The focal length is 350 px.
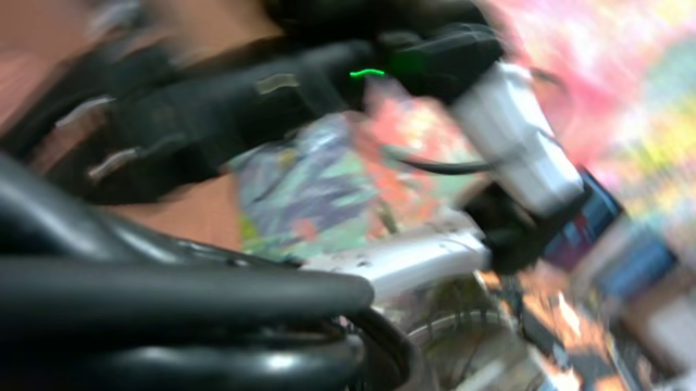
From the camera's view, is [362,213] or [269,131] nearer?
[269,131]

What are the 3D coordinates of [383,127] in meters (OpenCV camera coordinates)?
(0.096, -0.192, 0.992)

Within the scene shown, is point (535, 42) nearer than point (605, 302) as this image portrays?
Yes

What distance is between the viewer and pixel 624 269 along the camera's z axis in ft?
6.125

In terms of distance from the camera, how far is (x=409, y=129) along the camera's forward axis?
102.7cm

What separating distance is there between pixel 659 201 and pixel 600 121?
0.971 meters

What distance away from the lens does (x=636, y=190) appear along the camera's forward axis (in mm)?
1682

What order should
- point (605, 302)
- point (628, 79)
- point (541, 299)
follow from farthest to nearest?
point (605, 302) > point (541, 299) > point (628, 79)

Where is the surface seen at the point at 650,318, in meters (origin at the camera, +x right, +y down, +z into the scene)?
(1.925, 0.784, 2.231)

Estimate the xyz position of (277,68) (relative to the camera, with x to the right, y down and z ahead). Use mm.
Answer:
(-39, -70, 195)

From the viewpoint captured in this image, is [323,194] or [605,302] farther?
[605,302]

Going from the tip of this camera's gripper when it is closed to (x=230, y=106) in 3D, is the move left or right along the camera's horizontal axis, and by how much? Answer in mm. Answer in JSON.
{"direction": "left", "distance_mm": 61}

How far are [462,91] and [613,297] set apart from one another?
7.924 feet

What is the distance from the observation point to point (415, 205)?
1.247 m

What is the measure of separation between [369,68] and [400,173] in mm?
917

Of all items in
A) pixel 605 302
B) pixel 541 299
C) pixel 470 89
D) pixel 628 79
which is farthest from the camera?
pixel 605 302

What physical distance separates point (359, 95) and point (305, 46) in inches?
1.77

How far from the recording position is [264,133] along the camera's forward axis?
0.659ft

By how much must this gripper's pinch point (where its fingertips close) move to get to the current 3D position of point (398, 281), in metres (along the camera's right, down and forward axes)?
(0.052, 0.056, 0.273)

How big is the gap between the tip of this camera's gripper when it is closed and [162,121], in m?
0.127

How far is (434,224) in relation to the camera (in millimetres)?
403

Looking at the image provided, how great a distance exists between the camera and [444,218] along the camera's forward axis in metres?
0.406

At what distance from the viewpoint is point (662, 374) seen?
1.912 meters

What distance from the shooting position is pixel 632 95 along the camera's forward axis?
4.014 ft

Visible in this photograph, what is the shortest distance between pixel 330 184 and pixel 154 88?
0.898 metres

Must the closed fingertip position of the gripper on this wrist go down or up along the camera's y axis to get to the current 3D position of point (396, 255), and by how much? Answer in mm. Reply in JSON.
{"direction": "down", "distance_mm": 29}

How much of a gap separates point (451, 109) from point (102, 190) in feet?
0.719
